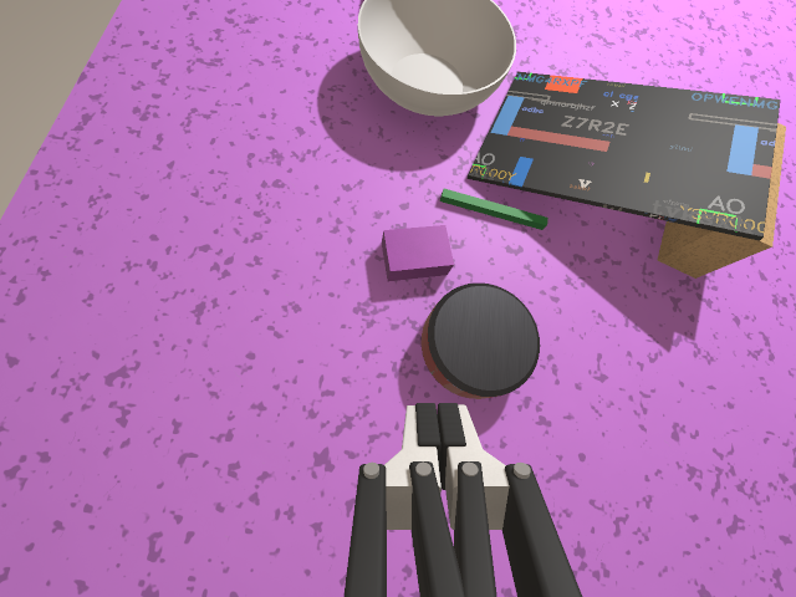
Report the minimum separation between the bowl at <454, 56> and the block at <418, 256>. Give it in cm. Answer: Roughly 10.6 cm.
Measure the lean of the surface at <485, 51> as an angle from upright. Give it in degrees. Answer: Roughly 36°.
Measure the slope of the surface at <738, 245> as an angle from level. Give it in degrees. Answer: Roughly 90°.
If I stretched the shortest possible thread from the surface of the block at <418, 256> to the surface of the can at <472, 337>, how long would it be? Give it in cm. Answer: Roughly 2.0 cm.
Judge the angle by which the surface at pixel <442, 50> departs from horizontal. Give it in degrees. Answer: Roughly 34°.
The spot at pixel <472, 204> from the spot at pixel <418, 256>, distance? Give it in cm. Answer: Roughly 8.1 cm.
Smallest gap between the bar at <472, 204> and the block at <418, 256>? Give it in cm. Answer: Roughly 3.6 cm.
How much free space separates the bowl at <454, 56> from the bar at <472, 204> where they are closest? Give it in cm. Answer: Roughly 6.7 cm.
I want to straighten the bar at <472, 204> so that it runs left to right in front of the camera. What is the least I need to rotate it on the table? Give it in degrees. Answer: Roughly 14°.
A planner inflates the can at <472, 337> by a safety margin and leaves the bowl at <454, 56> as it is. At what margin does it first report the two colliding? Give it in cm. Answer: Roughly 15.9 cm.
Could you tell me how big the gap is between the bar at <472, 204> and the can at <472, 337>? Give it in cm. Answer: Roughly 8.1 cm.
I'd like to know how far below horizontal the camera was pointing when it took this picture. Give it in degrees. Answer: Roughly 71°.
